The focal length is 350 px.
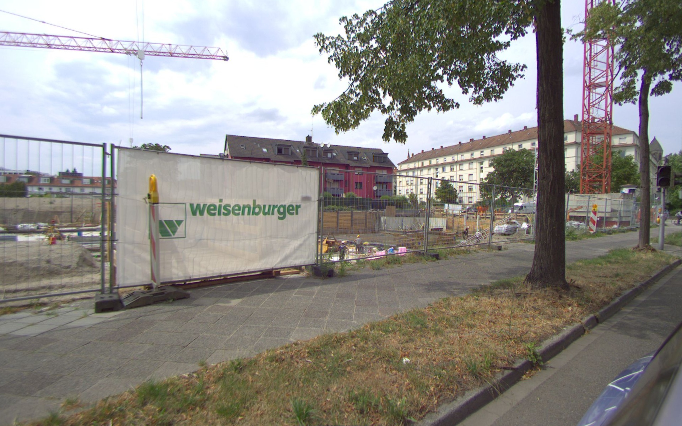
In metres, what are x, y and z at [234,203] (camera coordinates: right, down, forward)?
(-1.62, -0.09, 5.59)

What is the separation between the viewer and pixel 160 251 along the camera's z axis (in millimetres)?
4685

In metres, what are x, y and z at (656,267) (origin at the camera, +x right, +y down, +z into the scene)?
(7.59, 1.33, 8.36)

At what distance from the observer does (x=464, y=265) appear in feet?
25.3

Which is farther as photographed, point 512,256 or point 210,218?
point 512,256

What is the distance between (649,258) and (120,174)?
487 inches

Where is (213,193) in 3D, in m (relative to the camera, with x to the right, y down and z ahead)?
(-1.87, -0.23, 5.36)

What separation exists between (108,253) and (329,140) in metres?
70.3

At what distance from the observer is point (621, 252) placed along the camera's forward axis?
10263 millimetres

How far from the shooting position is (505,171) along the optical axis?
5497 centimetres

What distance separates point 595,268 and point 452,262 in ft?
9.93

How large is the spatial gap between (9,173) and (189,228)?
2049 millimetres

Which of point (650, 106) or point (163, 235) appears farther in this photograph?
point (650, 106)

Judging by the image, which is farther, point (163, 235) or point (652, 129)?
point (652, 129)

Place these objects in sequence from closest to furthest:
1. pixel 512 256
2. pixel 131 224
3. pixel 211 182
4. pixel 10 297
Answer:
pixel 131 224, pixel 211 182, pixel 512 256, pixel 10 297

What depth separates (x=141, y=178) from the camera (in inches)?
186

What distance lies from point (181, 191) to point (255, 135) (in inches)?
2580

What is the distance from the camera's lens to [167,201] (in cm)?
494

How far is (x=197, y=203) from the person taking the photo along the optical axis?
17.1 feet

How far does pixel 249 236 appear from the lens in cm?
581

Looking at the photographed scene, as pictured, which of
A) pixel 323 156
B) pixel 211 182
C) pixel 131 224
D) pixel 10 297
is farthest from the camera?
pixel 323 156

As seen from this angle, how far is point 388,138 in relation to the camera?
19.2 feet

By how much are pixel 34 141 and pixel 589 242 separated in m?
16.1
